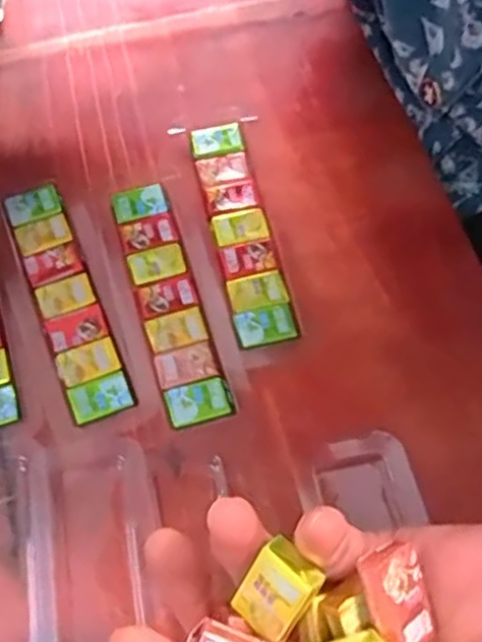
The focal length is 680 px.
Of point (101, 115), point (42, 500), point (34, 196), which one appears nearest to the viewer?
point (42, 500)

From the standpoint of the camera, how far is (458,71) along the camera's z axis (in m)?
0.270

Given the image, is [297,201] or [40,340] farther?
[297,201]

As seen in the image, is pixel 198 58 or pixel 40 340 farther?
pixel 198 58

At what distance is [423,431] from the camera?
0.978 ft

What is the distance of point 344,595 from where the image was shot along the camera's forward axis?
186 millimetres

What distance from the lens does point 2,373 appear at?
0.935ft

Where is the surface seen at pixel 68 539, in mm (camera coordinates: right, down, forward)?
(-69, 87, 268)

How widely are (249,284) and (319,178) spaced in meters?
0.074

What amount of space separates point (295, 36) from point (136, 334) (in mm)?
201

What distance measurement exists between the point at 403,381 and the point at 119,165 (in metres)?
0.172

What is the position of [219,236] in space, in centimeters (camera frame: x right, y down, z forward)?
(-1.1, -4.0, 31.9)

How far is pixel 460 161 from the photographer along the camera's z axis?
35.5 centimetres

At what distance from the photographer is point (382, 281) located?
0.325 meters

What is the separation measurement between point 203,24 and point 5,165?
0.139m

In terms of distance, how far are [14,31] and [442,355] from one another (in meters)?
0.287

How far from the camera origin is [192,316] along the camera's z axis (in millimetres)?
302

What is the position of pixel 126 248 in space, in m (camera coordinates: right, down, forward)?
(-0.054, -0.034, 0.315)

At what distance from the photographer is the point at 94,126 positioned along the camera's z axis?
1.142 ft

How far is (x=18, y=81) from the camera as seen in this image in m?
0.357

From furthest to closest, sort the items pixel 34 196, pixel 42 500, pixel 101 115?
pixel 101 115, pixel 34 196, pixel 42 500

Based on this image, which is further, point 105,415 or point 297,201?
point 297,201

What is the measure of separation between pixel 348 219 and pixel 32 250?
152 millimetres
